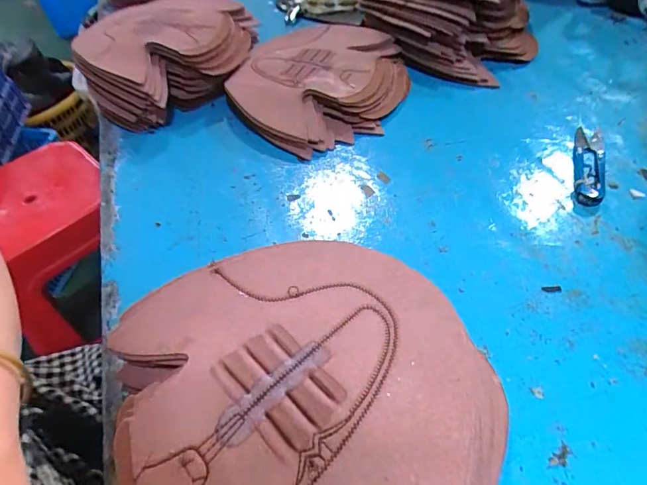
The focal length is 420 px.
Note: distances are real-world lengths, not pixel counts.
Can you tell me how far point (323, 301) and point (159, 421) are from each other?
0.321 feet

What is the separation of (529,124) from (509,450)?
1.008 feet

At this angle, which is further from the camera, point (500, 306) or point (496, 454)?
point (500, 306)

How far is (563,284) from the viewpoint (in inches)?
11.37

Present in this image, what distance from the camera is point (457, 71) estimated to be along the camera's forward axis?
474 mm

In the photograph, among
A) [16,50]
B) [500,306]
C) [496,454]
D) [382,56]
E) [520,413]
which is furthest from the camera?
[16,50]

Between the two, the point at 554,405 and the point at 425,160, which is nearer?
the point at 554,405

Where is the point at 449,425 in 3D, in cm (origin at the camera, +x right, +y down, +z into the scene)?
(5.4, 7.8, 17.9)

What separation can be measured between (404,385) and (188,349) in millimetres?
109

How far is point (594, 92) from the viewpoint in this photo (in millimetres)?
440

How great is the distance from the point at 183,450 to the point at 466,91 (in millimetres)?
433

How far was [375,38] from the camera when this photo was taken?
501mm

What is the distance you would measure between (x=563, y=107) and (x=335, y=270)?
0.34m

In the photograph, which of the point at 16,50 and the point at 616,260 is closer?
the point at 616,260

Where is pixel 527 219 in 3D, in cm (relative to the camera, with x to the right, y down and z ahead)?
(16.1, -1.8, 33.1)

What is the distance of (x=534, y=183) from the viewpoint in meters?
0.35

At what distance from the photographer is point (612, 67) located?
468 millimetres

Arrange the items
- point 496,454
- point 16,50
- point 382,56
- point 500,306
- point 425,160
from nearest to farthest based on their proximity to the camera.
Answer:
point 496,454, point 500,306, point 425,160, point 382,56, point 16,50

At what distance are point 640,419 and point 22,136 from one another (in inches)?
59.69

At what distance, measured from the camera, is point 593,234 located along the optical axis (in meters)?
0.32

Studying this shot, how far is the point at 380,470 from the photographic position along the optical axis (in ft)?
0.56

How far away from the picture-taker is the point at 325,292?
0.23m

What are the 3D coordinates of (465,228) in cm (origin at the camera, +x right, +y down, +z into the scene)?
(11.1, -1.1, 32.8)
